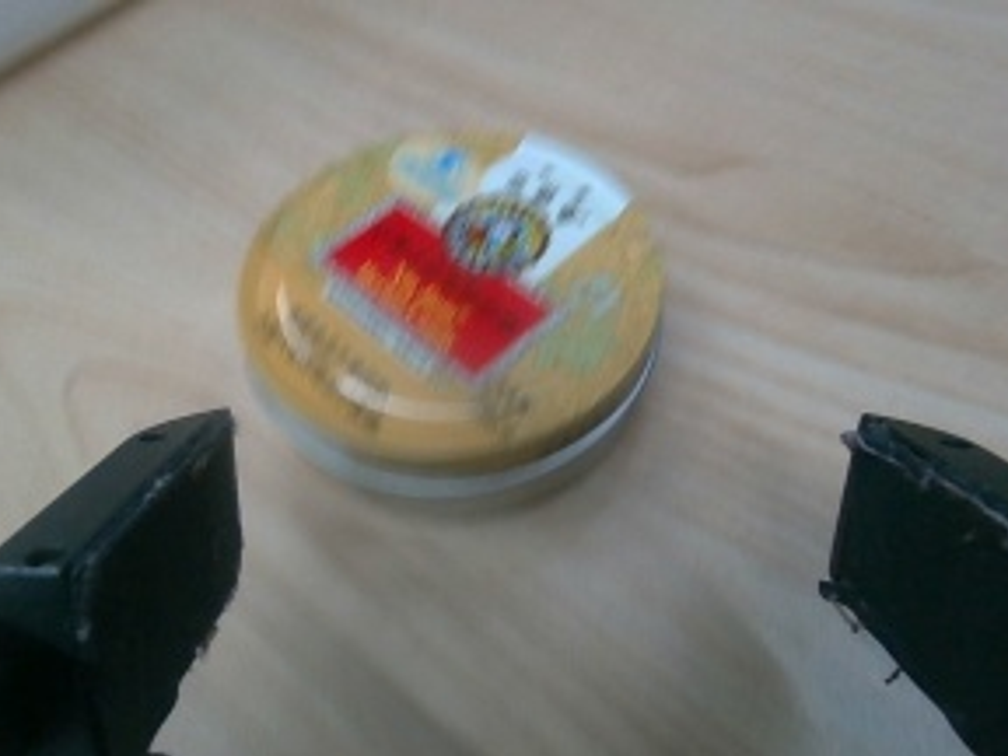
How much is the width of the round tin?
My estimate is 6.6 cm.
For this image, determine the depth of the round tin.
Its depth is about 12.3 cm.
